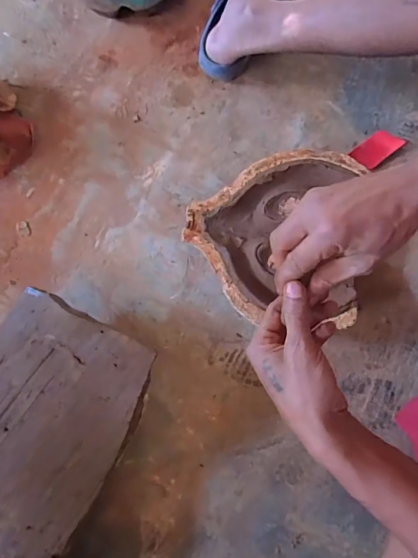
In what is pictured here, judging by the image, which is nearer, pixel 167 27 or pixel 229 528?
pixel 229 528

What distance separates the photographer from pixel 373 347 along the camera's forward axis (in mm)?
565

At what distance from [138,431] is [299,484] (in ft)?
0.782

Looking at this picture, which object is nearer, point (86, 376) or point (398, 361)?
point (86, 376)

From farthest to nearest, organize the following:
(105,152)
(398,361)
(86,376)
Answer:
(105,152)
(398,361)
(86,376)

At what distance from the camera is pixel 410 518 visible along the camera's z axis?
28.2 centimetres

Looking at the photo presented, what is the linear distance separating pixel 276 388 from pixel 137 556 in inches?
14.64

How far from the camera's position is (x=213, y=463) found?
54.4 centimetres

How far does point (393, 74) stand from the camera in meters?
0.652

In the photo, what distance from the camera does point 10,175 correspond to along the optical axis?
25.78 inches

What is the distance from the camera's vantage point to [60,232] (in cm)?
63.6

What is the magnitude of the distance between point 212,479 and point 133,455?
0.380ft

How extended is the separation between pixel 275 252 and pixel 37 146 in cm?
51.2

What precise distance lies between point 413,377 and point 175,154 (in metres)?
0.513

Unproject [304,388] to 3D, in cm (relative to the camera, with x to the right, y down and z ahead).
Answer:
(8.0, 9.0, 31.6)

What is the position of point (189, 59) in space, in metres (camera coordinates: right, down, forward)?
(-0.034, -0.394, 0.675)

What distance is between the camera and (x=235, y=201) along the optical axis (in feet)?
1.856

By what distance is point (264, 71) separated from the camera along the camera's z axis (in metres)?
0.662

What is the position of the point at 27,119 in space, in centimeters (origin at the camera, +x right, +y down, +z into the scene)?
(-31.1, -27.4, 65.5)

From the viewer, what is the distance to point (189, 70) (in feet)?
2.211

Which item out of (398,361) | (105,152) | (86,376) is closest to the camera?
(86,376)

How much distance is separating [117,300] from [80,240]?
12.2cm
